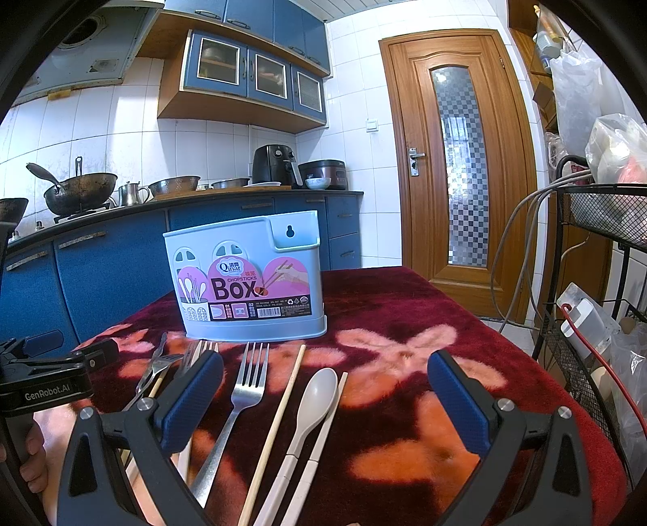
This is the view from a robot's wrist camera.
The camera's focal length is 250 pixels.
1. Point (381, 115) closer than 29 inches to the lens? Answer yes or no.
no
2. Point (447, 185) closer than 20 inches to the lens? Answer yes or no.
no
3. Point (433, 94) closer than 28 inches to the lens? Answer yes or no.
no
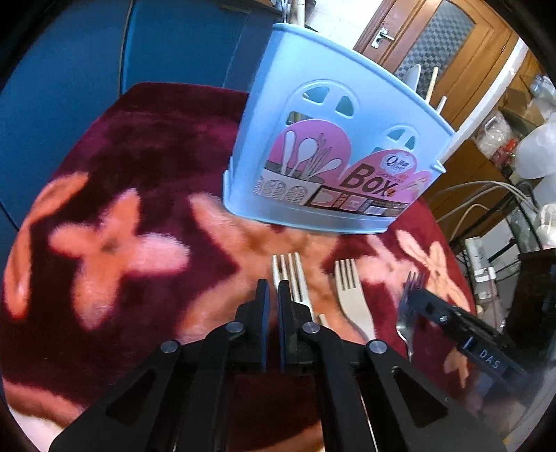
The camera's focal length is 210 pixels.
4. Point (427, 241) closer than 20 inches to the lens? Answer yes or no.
yes
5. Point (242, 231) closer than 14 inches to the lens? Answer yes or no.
yes
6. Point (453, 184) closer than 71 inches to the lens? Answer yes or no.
yes
